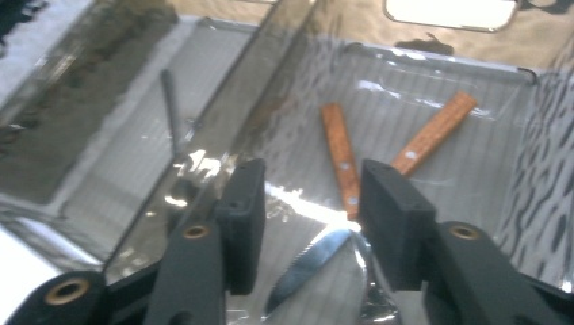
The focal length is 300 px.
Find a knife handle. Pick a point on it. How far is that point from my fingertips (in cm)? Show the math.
Where the fingertips would meet: pixel (309, 179), depth ≈ 11.2 cm
Knife handle: pixel (447, 118), depth ≈ 21.0 cm
Ahead = object depth - fingertip depth = 21.0 - 11.2 = 9.8 cm
Right of the fingertips ≈ 10.6 cm
Down from the fingertips ≈ -3.8 cm
Distance = √(ahead² + right² + down²) = √(9.8² + 10.6² + (-3.8)²) = 14.9 cm
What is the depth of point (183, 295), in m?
0.052
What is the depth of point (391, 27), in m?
0.243
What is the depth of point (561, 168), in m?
0.134
